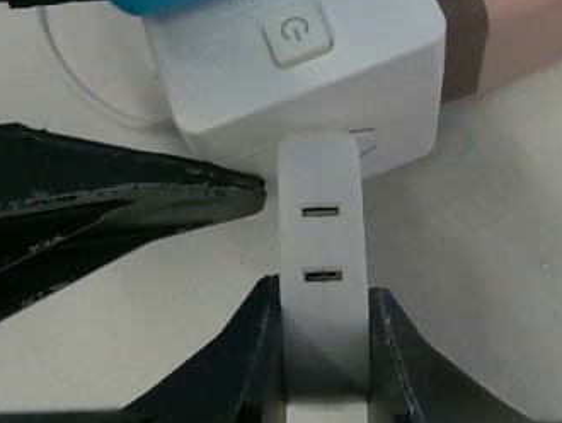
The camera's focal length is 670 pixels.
[request] Which one is farther, camera-wise: the spot at (258, 403) or the socket at (305, 57)?
[reply] The socket at (305, 57)
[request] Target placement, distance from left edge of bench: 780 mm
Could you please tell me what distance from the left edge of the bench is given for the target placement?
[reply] The given distance from the left edge of the bench is 780 mm.
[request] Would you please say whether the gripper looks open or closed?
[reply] Closed around an object.
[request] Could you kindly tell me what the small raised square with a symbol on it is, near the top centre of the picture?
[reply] It is a power button.
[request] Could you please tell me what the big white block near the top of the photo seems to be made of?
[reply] It seems to be made of plastic.
